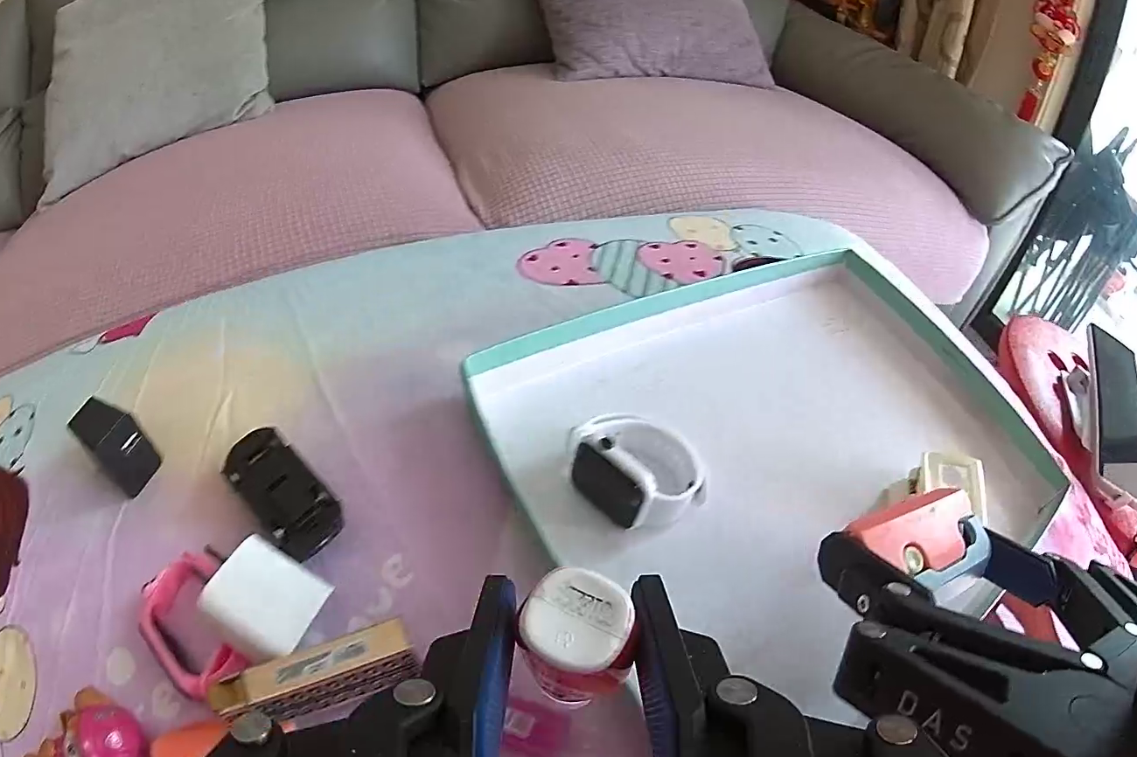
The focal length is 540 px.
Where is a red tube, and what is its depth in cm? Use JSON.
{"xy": [578, 630], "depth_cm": 10.1}
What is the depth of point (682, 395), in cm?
27.8
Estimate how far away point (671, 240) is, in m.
0.372
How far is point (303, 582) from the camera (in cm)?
18.8
